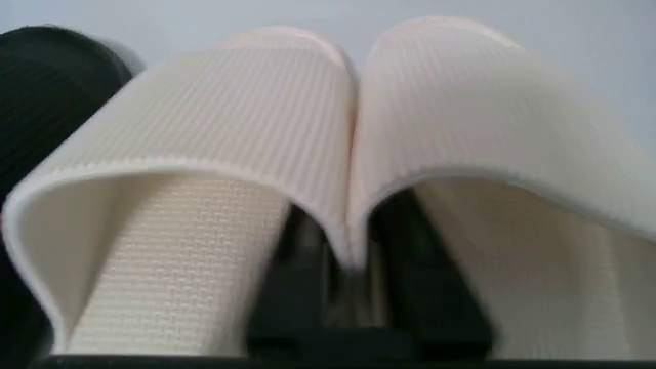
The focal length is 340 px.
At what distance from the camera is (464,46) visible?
0.522 ft

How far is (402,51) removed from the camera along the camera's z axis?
15.7cm

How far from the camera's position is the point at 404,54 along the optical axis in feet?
0.504

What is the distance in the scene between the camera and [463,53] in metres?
0.151

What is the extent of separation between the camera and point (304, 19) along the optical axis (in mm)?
240

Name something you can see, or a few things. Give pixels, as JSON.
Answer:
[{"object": "white slippers", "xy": [256, 113]}]
